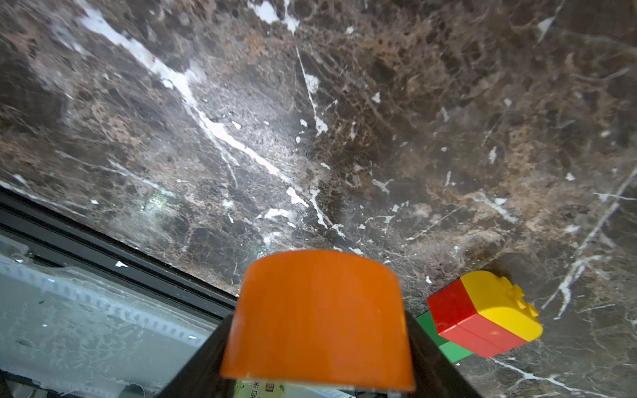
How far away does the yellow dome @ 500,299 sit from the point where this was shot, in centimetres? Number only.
16.9
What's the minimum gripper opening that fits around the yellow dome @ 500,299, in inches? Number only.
1.4
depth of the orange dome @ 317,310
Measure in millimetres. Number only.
63
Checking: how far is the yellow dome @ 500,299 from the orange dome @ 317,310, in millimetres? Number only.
179
